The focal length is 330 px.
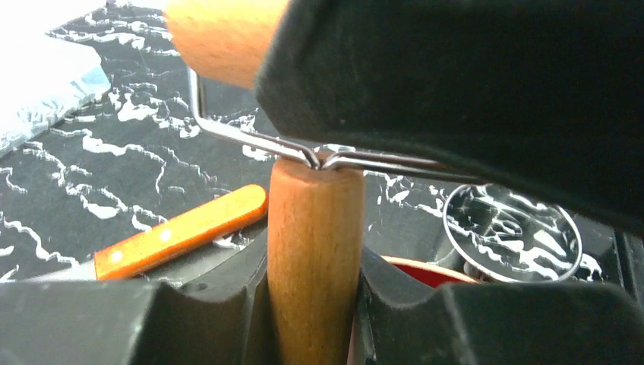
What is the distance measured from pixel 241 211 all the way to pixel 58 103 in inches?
9.87

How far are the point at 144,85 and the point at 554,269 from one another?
0.412 meters

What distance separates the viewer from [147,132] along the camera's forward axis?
30.9cm

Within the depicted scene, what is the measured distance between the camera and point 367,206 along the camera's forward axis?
0.768ft

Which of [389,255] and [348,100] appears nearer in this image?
[348,100]

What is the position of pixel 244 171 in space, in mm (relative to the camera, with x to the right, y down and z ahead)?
(-59, -12, 267)

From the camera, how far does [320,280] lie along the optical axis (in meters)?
0.077

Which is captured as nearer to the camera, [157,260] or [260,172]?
[157,260]

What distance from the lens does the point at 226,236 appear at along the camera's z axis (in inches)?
8.83

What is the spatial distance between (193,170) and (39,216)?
117 millimetres

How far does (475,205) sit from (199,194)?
0.204 m

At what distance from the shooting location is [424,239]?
215 mm

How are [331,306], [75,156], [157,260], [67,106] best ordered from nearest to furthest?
[331,306] → [157,260] → [75,156] → [67,106]

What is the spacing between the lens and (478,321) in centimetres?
3.1

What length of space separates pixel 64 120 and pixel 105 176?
0.115m

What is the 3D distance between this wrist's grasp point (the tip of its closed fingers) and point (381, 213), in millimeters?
94

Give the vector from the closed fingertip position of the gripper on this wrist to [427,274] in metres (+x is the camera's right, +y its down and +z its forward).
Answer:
(0.063, 0.030, 0.027)

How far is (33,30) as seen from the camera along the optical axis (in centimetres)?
48.9

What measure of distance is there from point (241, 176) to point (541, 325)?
24.7 centimetres

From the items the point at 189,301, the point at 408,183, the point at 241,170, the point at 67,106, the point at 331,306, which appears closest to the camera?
the point at 189,301

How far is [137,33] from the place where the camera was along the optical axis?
466mm

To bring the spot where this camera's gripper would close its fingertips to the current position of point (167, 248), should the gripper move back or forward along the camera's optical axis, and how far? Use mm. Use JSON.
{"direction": "forward", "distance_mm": 55}

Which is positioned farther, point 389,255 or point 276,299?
point 389,255

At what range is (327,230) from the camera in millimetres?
73

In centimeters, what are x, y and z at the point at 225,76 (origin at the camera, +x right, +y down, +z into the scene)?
(-1.8, -2.2, 6.5)

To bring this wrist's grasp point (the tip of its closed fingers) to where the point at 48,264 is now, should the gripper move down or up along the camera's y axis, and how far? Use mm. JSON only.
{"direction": "down", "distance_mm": 34}

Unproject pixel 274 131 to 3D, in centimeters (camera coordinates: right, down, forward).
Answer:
(-3.8, -5.0, 30.1)
